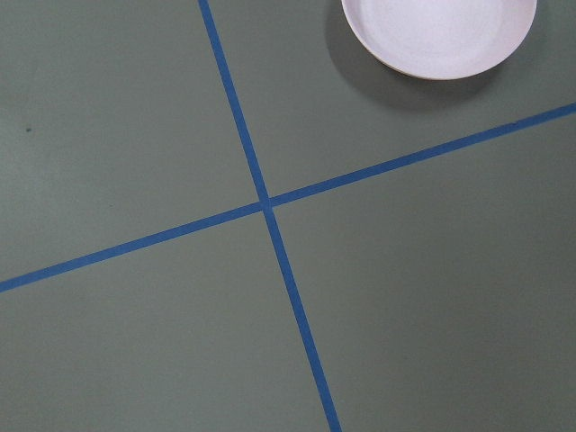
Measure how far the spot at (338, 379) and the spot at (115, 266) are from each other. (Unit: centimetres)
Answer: Around 24.9 centimetres.
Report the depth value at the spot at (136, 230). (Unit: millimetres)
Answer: Around 428 millimetres.
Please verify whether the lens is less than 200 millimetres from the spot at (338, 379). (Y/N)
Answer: N
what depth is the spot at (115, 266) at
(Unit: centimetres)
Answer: The depth is 42.3 centimetres.
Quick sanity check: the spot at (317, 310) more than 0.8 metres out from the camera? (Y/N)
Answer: N
